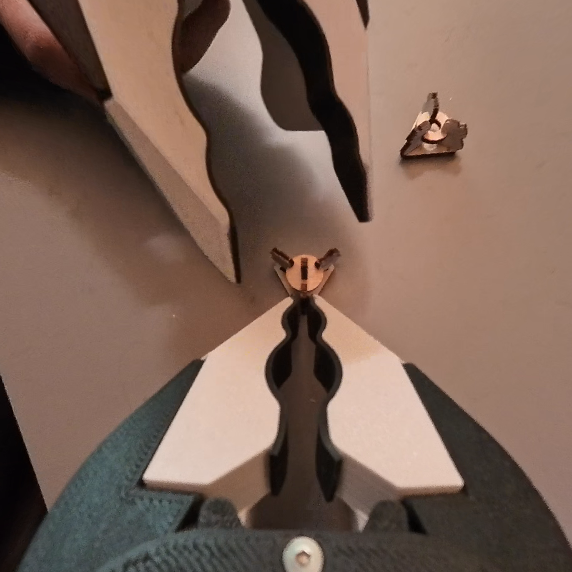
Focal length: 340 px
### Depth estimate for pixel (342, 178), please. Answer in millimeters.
approx. 144 mm

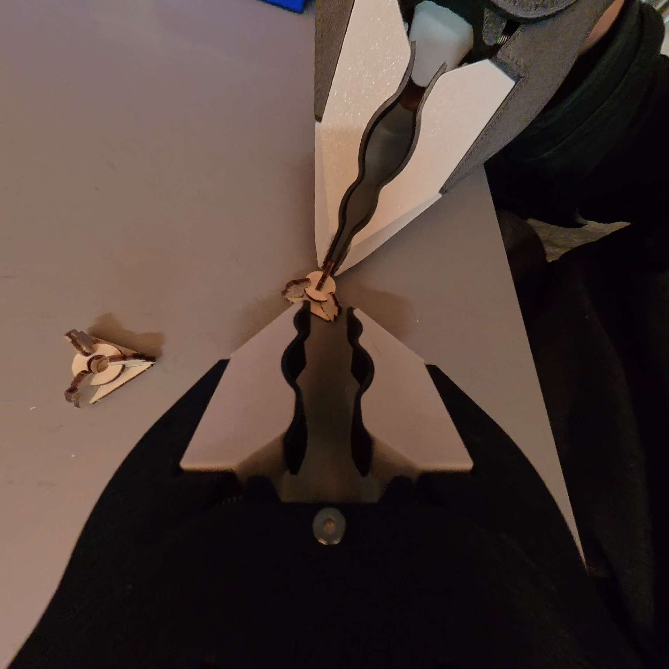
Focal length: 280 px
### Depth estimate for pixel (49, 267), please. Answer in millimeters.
approx. 129 mm

